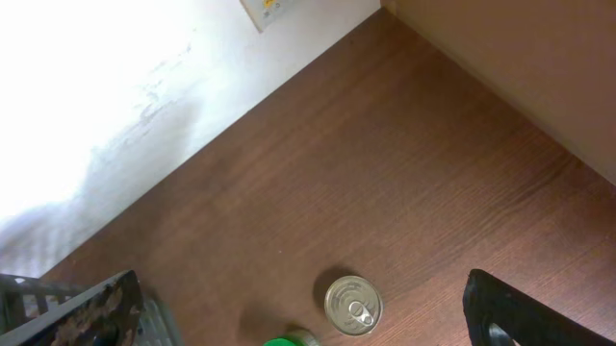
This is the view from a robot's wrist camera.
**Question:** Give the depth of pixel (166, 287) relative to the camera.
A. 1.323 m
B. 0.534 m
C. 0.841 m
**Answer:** B.

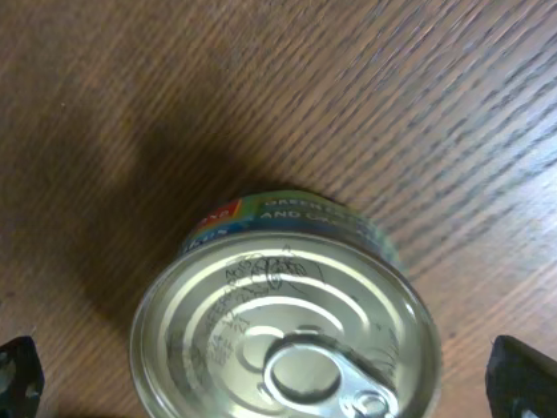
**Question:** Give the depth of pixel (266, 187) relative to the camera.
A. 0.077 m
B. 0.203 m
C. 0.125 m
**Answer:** C.

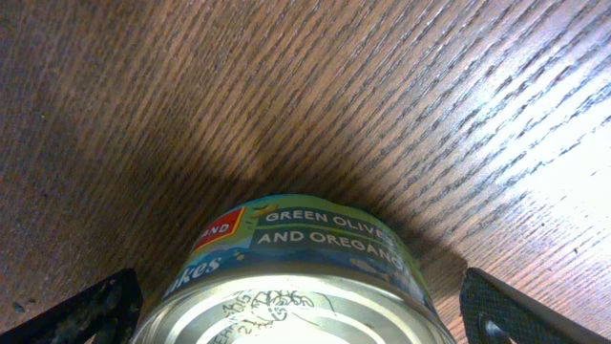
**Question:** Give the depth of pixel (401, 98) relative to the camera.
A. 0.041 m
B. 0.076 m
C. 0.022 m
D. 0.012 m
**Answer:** B.

